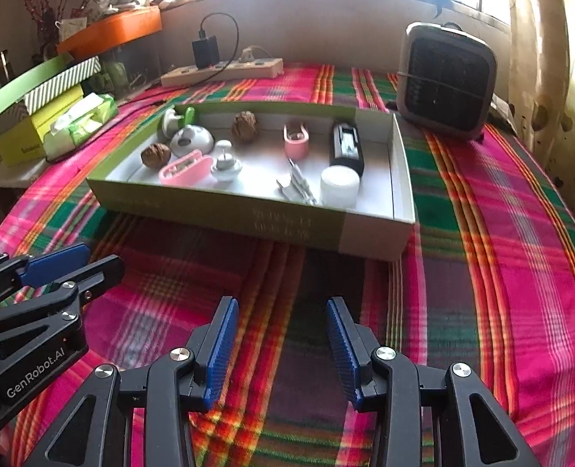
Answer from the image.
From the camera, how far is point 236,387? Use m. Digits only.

0.106

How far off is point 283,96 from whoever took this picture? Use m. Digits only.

0.334

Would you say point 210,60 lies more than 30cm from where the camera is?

yes

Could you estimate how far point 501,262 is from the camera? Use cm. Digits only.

14.3

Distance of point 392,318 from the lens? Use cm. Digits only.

12.7

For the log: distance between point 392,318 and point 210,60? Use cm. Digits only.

53.2

